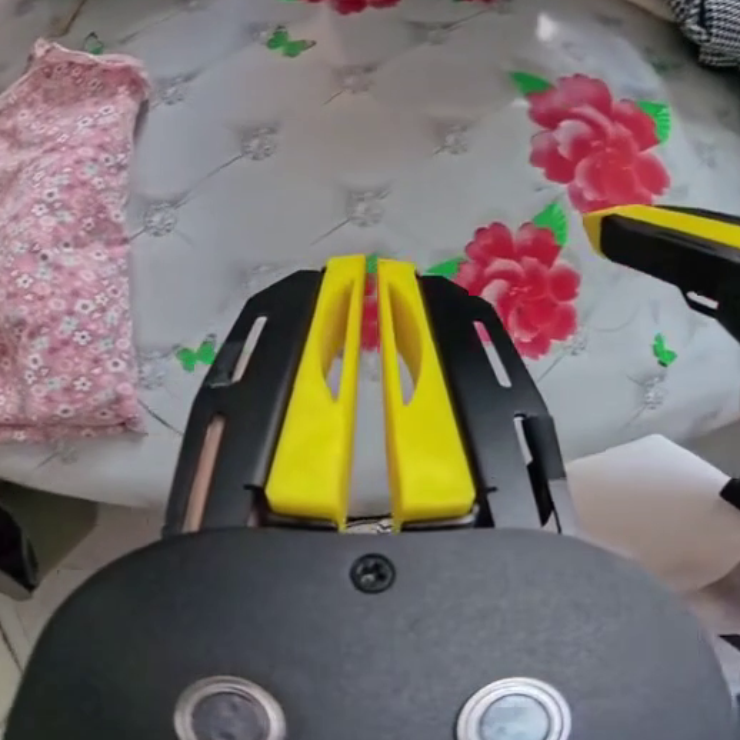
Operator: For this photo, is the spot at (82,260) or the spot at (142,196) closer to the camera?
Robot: Looking at the spot at (82,260) and the spot at (142,196), what sits nearer the lens is the spot at (82,260).
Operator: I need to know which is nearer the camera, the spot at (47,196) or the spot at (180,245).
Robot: Comparing the spot at (47,196) with the spot at (180,245), the nearer to the camera is the spot at (47,196).
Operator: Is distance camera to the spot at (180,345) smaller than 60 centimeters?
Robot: Yes
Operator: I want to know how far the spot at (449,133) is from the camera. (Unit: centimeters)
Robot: In this image, the depth of the spot at (449,133) is roughly 41.2 centimeters.
